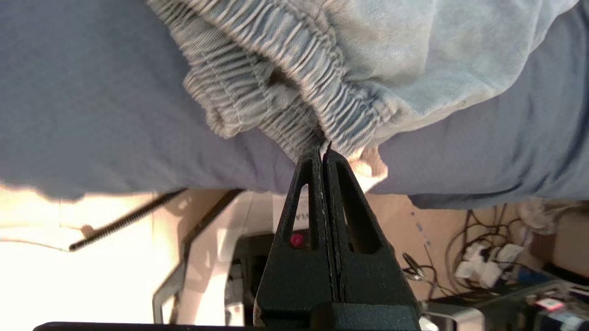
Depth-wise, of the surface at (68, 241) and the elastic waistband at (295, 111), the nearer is the elastic waistband at (295, 111).
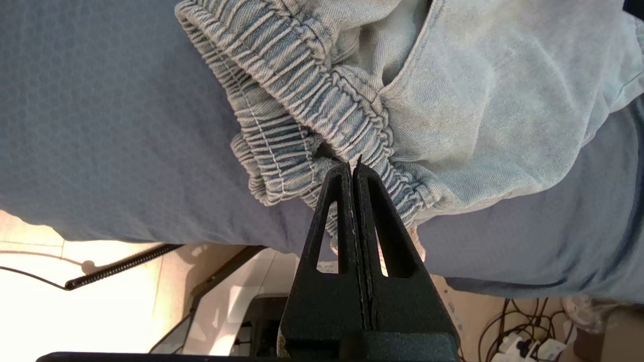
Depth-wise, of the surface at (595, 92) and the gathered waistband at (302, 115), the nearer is the gathered waistband at (302, 115).
